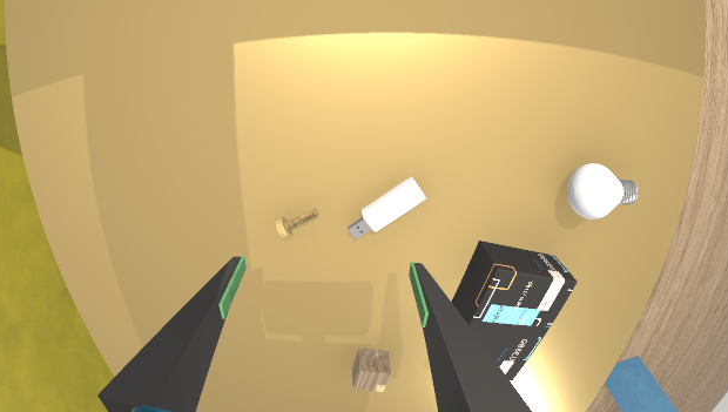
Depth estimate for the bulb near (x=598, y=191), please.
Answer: 0.178 m.
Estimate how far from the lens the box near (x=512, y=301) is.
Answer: 0.202 m.
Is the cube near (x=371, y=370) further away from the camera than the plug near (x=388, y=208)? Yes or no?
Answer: Yes.
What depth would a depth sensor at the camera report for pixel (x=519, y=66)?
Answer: 0.180 m.
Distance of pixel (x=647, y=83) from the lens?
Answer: 0.184 m.
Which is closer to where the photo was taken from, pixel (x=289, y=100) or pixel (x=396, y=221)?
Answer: Pixel (x=289, y=100).
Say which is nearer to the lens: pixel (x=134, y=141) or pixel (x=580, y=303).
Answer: Pixel (x=134, y=141).
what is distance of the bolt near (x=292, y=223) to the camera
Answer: 0.204 m.
